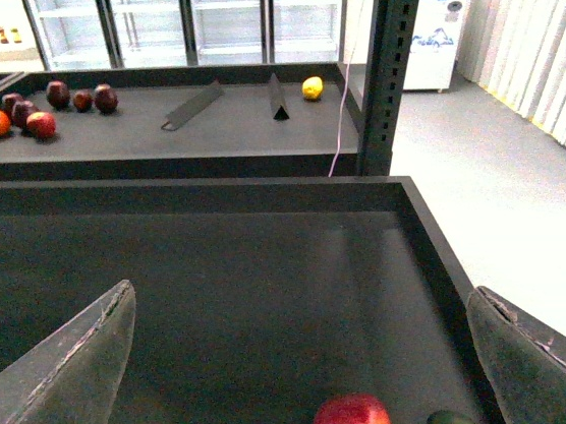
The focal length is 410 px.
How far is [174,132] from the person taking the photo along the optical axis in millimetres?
1166

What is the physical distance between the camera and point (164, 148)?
1.078m

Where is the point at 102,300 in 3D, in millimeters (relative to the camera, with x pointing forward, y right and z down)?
(88, -40, 19)

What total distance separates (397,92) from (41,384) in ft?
2.464

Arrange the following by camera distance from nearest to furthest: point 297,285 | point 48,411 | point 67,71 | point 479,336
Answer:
point 48,411 < point 479,336 < point 297,285 < point 67,71

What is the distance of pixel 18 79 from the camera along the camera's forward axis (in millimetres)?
1397

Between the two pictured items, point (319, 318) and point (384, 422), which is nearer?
point (384, 422)

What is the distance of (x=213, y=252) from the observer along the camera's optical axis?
28.83 inches

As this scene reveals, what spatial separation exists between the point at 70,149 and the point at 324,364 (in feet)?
2.986

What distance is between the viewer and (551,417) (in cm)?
7.7

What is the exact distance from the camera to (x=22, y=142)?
1.119m

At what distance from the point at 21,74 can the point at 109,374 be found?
174.1 cm

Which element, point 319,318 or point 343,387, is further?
point 319,318

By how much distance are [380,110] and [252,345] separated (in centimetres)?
47.3

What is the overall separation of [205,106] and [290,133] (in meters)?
0.358

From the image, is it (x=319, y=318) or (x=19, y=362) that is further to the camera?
(x=319, y=318)

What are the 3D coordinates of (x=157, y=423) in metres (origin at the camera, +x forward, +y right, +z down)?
(0.477, -0.150, 0.252)

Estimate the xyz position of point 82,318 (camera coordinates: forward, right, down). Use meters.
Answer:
(0.079, -0.040, 0.021)

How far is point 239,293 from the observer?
651mm

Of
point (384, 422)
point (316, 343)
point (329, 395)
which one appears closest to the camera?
point (384, 422)

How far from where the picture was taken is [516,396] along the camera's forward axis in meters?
0.086

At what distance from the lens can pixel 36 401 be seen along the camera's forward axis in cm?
6.2

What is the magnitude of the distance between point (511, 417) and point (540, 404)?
0.010 meters
